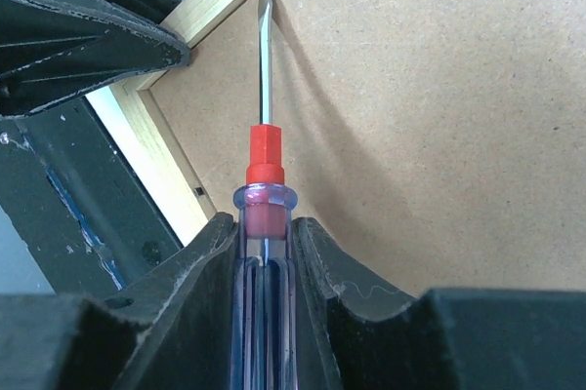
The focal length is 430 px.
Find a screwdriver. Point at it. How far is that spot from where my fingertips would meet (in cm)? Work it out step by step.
Where the fingertips would meet: at (264, 224), depth ≈ 14.9 cm
Screwdriver: at (263, 340), depth ≈ 10.9 cm
Ahead = object depth − fingertip depth = 10.9 − 14.9 = -4.0 cm
Right of the fingertips ≈ 0.0 cm
Down from the fingertips ≈ 2.5 cm
Total distance = √(ahead² + right² + down²) = √((-4.0)² + 0.0² + 2.5²) = 4.7 cm
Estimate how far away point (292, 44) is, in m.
0.172
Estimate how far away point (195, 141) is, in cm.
20.8
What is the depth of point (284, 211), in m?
0.128
